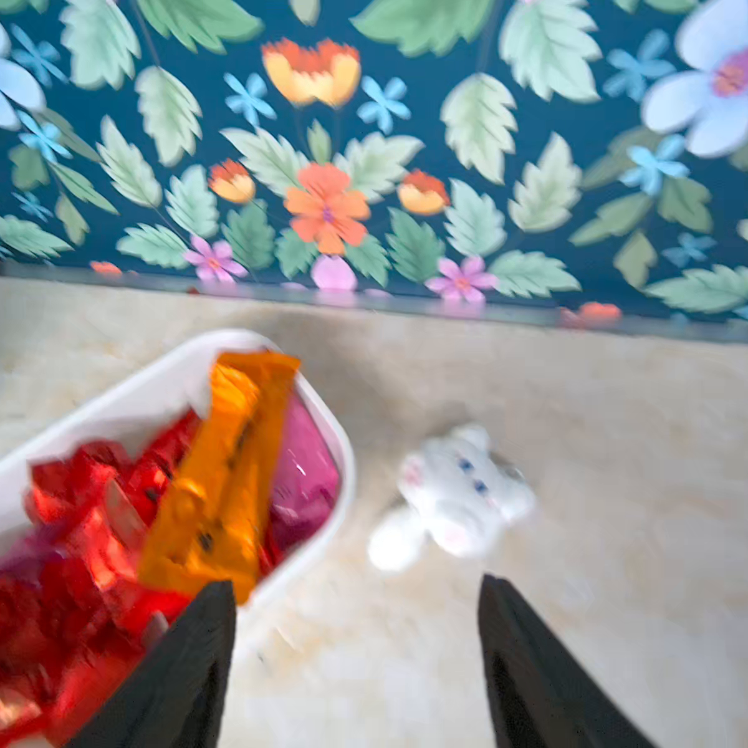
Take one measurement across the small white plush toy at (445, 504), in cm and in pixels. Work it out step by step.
Actual size ≈ 10.6 cm
Edges: (373, 564), (499, 461)
Apparent size = sqrt((499 - 373)^2 + (564 - 461)^2) = 163 px
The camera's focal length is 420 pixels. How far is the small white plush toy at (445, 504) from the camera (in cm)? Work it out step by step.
Depth = focal length * actual size / apparent size = 420 * 10.6 / 163 = 27.3 cm
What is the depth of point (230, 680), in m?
0.255
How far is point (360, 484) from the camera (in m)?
0.312
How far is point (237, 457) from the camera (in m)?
0.236
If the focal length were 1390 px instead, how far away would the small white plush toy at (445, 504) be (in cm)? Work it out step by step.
Depth = focal length * actual size / apparent size = 1390 * 10.6 / 163 = 90.4 cm
